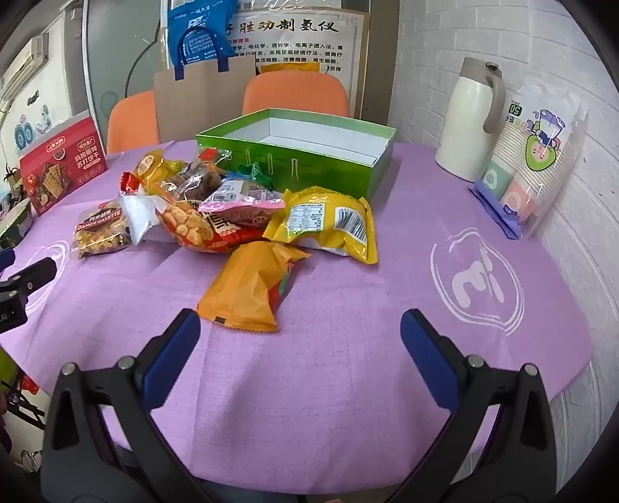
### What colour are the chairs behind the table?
Orange.

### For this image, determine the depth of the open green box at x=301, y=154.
265 millimeters.

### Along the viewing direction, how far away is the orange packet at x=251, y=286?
175 millimeters.

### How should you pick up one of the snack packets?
Grip it gently by an edge or seam so the packet doesn't burst and the contents aren't crushed.

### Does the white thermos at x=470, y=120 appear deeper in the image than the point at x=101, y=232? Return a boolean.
True

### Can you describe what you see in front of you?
I see a table with a purple cloth holding a pile of snack packets, an open box, a white jug and a bag of stacked cups, with chairs behind it and gripper fingers in the foreground.

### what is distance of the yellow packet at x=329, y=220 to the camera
215 millimeters.

